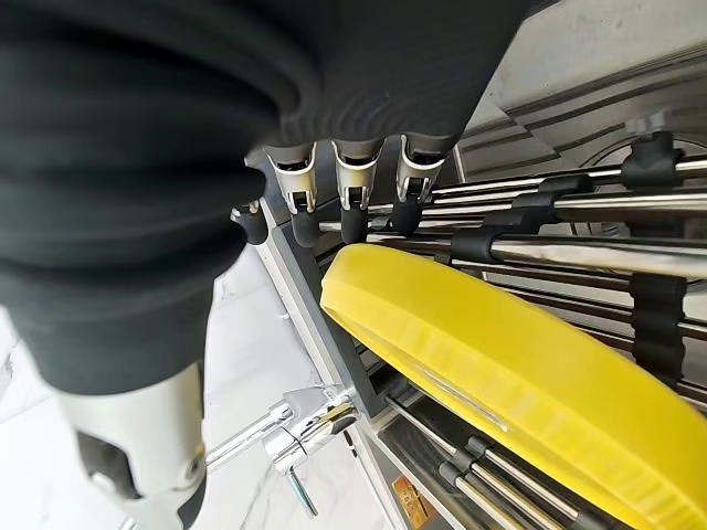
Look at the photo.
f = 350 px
the depth at the spot at pixel column 608, row 427? Roughly is fine.
8 cm
Please identify which of the spot at pixel column 566, row 360 and the spot at pixel column 262, row 383 is nearest the camera.
the spot at pixel column 566, row 360
which one is more distant the spot at pixel column 347, row 184 or the spot at pixel column 341, row 81
the spot at pixel column 347, row 184
camera to the spot at pixel column 102, row 84 distance pls
Roughly is fine.
4 cm
camera to the spot at pixel column 63, row 373 distance pls
Roughly is fine.
6 cm
Please give distance of the spot at pixel column 347, row 184 from the spot at pixel column 566, row 360. Roughly is fine.
10 cm
